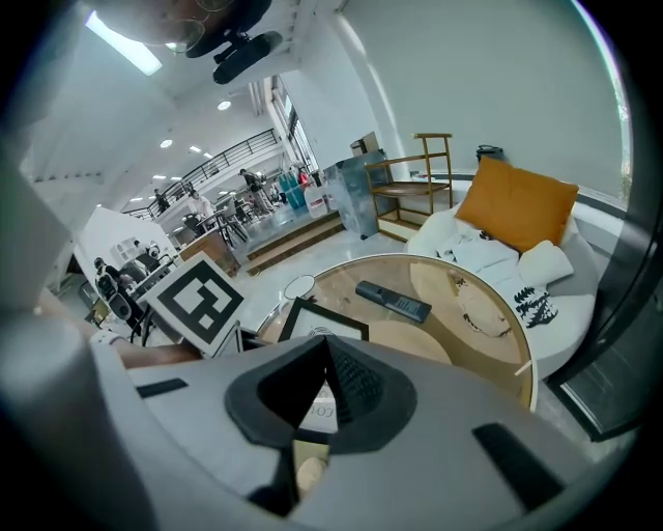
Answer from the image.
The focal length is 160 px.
From where this photo was taken, how far away is the point at column 319, row 149? Report lengths in feet. Number only.
Answer: 8.8
Is the point at column 200, row 231 in front of the point at column 271, row 289, as seen from the camera? Write 1 for yes and 0 for no.
Answer: 0
Find the depth of the point at column 385, row 252. Report lengths in feet. Number only.
Answer: 4.2
Please compute the straight-line distance between the point at column 271, row 289 and the point at column 385, row 252. Report lengths in feet. Number only.
Answer: 3.7
How far back from the lens is the point at column 385, row 140? Report lengths in feet. Number only.
Answer: 4.1
How far do you reckon the point at column 385, row 140 is from the point at column 200, row 231? Report lengths in feet. Number only.
Answer: 11.2
How much distance separates the camera from the point at column 379, row 211? Report lengths in feet. Number only.
Answer: 4.9
